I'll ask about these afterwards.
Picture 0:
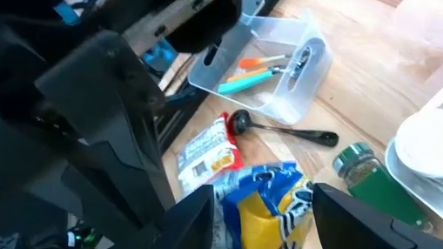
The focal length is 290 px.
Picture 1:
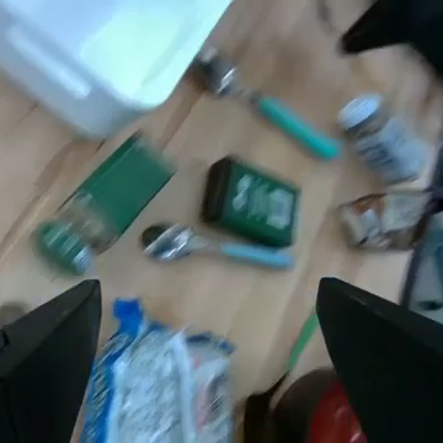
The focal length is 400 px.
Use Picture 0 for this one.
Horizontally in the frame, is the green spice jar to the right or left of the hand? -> Right.
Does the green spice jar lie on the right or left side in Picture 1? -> Left.
